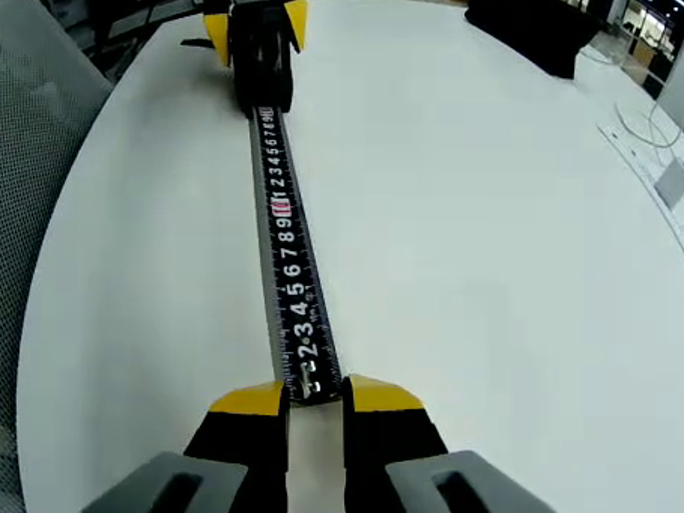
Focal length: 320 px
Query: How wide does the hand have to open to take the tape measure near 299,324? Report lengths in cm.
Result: roughly 2.4 cm
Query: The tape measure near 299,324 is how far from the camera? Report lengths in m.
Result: roughly 0.133 m
